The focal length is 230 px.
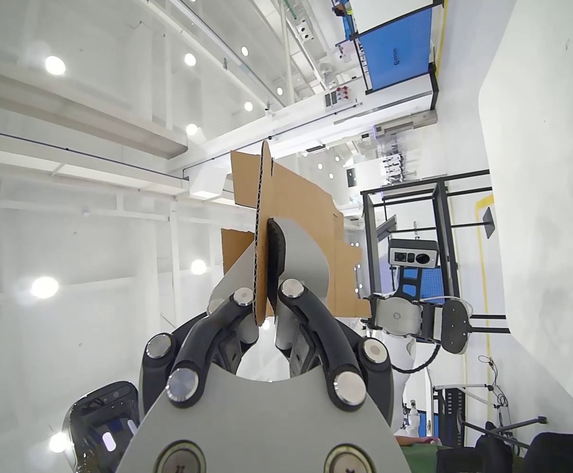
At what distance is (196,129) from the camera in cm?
381.2

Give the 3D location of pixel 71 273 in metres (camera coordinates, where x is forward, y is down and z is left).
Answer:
(2.605, 0.463, 2.677)

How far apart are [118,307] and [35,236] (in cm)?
129.3

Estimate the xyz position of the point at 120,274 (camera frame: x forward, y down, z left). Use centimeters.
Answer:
(300.6, 53.0, 232.1)

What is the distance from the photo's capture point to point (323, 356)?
0.225 feet

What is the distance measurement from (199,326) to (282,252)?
0.144 feet

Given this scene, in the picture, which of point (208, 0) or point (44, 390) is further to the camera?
point (208, 0)

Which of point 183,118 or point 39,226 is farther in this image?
point 183,118

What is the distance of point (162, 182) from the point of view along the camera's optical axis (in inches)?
128.23

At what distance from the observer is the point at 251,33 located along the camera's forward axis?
4.614 meters

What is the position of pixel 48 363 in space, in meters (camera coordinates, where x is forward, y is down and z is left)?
(2.316, 1.471, 2.734)

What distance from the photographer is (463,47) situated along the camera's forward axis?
2.127m

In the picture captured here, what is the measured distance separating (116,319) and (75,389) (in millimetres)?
872

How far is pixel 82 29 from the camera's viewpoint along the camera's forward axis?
248.1cm

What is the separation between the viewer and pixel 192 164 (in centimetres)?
383.6

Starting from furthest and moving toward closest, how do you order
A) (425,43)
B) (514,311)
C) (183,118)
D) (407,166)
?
(407,166) > (183,118) > (425,43) > (514,311)

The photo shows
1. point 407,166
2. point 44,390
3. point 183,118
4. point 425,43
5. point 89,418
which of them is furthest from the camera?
point 407,166

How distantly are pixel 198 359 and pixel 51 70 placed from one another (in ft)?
13.241

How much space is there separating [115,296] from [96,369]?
916 mm

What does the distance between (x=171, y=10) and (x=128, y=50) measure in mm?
1151

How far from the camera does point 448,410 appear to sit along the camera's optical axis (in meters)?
2.744

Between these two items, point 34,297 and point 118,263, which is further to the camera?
point 118,263

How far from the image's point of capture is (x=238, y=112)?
4.648 metres
